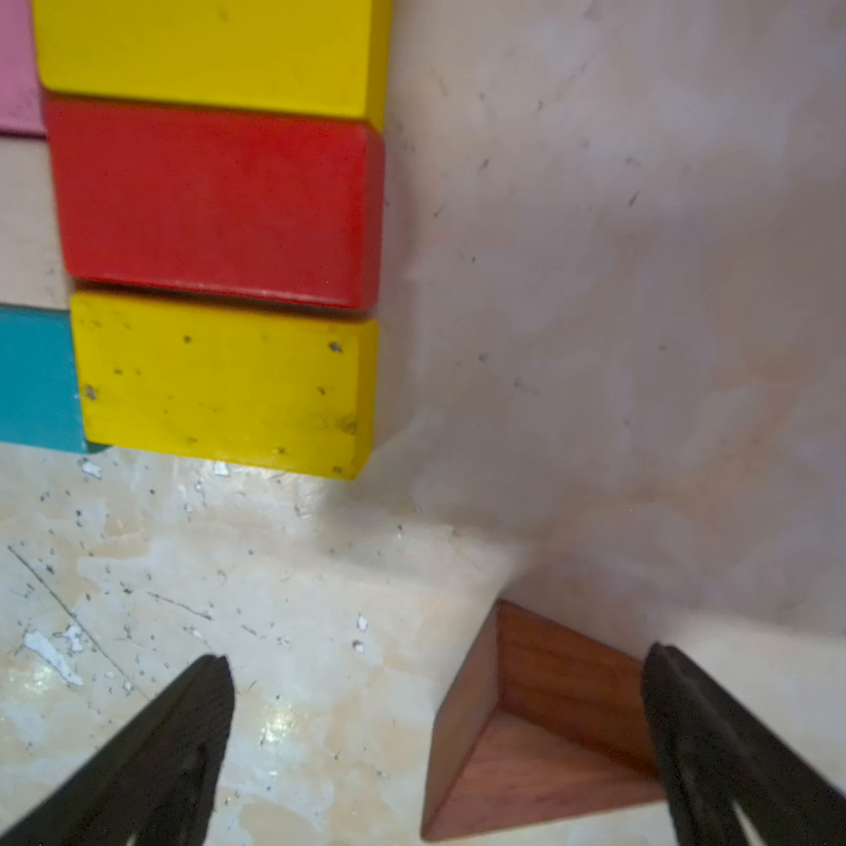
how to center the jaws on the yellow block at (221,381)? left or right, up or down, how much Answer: 4.5 centimeters to the left, then 4.8 centimeters up.
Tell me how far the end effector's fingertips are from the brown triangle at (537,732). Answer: 2.2 centimeters.
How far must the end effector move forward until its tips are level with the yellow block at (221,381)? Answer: 2.8 centimeters.
